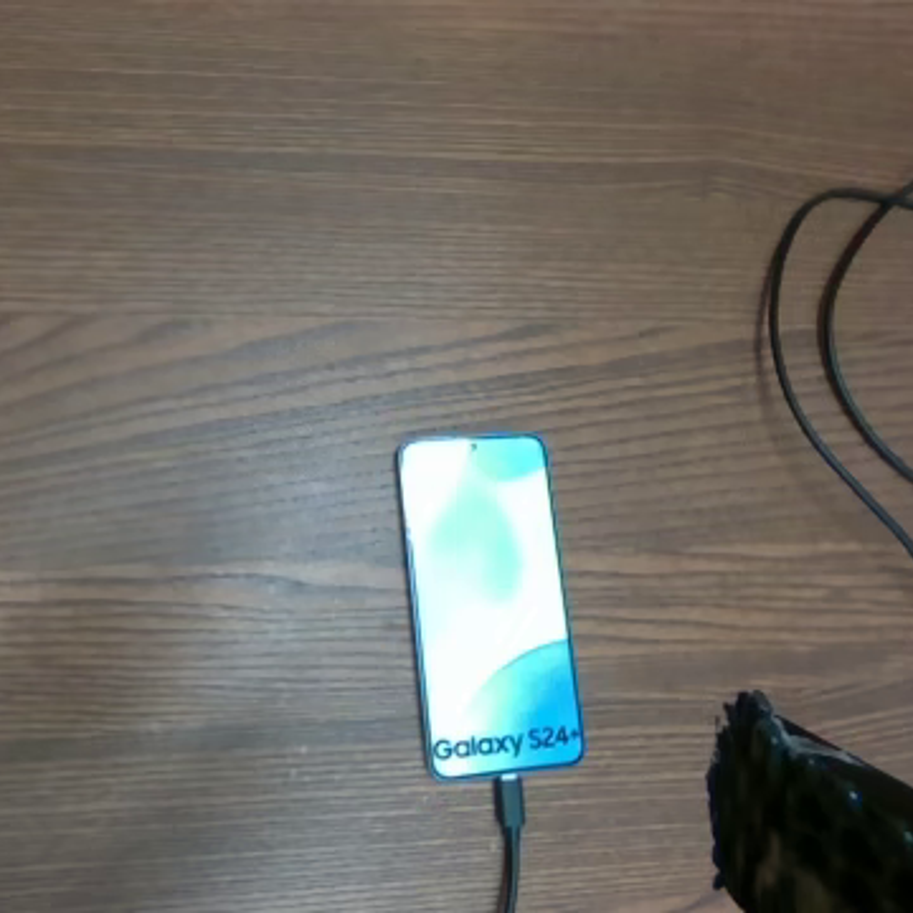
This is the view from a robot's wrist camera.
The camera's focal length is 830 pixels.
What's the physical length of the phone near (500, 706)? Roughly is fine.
Approx. 6 in
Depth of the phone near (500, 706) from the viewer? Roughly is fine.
Approx. 15 in
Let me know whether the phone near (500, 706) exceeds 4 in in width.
No
